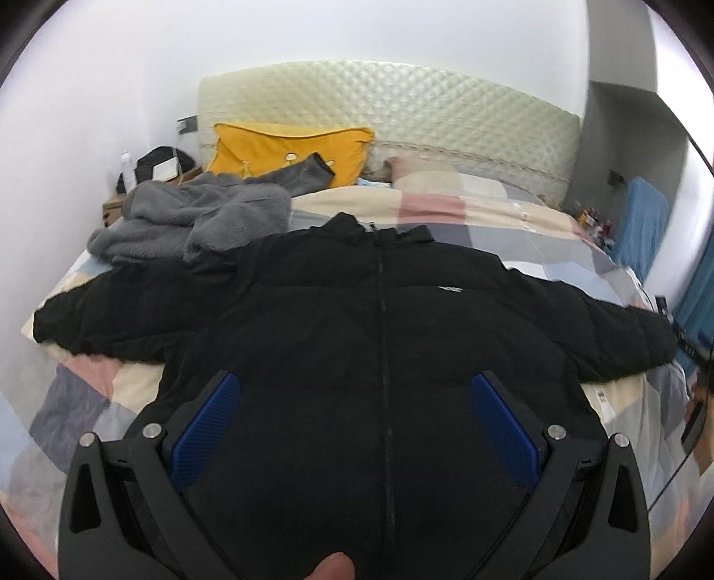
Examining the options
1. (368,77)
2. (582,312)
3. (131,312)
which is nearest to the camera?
(131,312)

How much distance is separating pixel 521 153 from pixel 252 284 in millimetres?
1140

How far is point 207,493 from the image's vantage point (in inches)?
6.05

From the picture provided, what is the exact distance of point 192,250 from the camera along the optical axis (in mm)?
440

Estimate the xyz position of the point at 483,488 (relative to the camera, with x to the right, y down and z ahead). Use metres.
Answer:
(0.102, 0.152, 0.157)

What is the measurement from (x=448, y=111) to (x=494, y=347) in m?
0.968

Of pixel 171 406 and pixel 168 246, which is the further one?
pixel 168 246

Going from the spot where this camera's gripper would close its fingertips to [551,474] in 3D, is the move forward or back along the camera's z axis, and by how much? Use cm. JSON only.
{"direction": "back", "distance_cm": 8.4}

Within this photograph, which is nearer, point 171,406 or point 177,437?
point 177,437

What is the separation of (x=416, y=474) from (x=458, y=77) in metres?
1.182

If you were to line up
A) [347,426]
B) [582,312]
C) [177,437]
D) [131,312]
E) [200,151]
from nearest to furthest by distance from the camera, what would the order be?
[177,437] < [347,426] < [131,312] < [582,312] < [200,151]

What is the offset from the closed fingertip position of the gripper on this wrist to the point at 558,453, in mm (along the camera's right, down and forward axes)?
(60, 12, -78)

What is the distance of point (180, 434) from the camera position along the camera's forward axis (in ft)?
0.214

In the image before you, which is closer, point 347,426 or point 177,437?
point 177,437

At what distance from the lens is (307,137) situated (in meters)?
0.858

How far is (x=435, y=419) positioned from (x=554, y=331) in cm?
25.2

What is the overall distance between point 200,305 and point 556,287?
22.39 inches

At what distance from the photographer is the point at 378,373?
10.63 inches

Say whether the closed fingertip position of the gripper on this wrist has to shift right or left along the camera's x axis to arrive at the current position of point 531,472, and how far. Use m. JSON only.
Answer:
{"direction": "right", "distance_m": 0.052}

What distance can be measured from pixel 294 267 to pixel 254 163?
27.71 inches

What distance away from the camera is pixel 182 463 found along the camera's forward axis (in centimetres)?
6.0

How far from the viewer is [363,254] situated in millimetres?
420

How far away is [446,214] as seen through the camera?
660 mm

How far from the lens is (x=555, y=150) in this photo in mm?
835

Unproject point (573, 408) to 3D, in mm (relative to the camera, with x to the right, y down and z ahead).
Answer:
(273, 143, 236)

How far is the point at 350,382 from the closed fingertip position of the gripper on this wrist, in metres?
0.141

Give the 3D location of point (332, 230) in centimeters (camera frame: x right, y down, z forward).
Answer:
(-3.6, -10.7, 46.2)
